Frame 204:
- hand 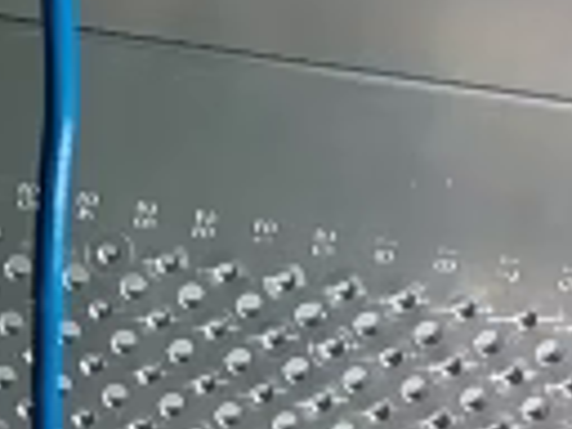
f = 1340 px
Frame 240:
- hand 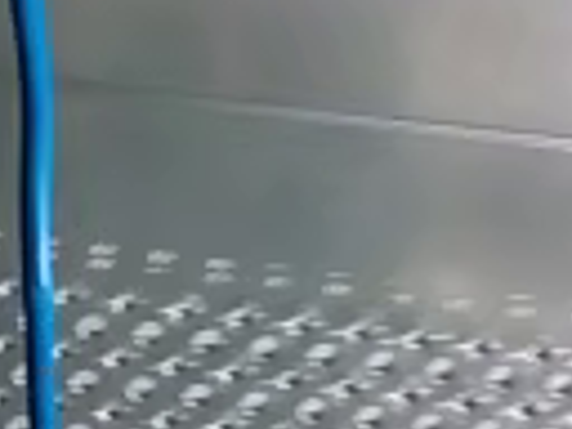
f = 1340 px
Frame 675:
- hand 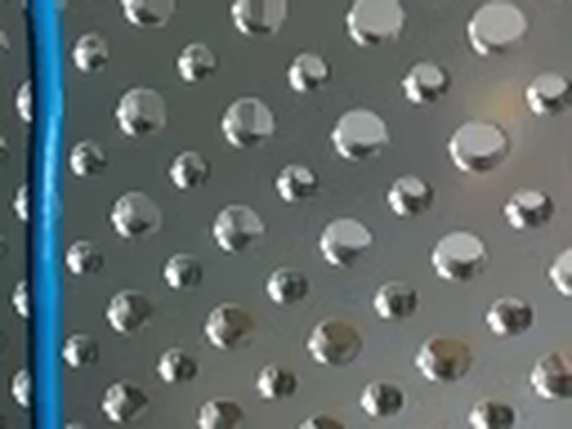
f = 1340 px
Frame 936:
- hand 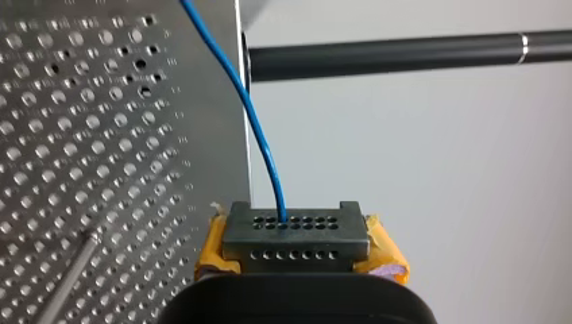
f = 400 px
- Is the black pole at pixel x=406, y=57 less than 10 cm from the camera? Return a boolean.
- False
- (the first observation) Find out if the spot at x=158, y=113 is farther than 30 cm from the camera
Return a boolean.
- True
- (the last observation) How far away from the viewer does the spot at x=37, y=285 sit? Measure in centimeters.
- ~34.2 cm
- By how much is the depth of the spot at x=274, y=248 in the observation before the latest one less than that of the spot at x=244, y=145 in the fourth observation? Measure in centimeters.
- 7.4 cm
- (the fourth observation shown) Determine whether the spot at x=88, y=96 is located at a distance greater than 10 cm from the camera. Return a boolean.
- True
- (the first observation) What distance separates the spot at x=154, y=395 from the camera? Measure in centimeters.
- ~46.3 cm
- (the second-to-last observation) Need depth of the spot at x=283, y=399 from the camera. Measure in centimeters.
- ~26.4 cm
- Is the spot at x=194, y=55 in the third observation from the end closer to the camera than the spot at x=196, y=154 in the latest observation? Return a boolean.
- False
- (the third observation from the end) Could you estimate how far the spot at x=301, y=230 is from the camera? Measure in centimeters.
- ~45.5 cm
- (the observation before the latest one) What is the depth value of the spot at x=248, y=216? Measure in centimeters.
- ~25.7 cm
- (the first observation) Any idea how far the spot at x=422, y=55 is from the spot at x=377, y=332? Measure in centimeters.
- ~9.1 cm
